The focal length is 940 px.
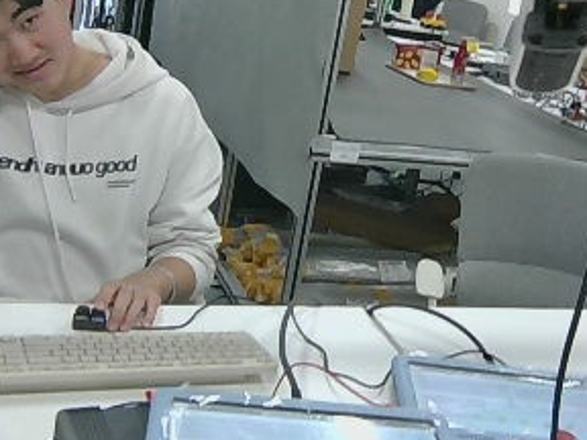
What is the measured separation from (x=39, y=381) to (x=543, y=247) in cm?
132.6

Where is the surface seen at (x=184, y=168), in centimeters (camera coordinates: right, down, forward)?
(-17.9, -8.7, 157.9)

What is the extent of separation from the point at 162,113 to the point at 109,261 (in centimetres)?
25.4

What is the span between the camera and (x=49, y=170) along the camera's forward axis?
1496 millimetres

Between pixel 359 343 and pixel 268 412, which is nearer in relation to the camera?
pixel 268 412

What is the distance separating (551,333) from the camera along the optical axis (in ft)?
4.753

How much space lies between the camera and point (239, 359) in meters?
1.186

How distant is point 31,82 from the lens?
1458 mm

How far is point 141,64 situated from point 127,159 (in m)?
0.164

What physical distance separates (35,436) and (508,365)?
62.2cm

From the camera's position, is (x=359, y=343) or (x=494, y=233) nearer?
(x=359, y=343)

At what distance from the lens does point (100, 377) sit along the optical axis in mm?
1102

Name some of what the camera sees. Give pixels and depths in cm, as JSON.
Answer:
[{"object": "white hoodie", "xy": [23, 166], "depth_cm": 148.9}]

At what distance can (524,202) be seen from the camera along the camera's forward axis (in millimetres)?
2100

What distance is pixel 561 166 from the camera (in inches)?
82.06

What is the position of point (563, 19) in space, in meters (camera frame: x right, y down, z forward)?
(0.054, -0.040, 0.182)

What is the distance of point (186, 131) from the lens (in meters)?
1.583
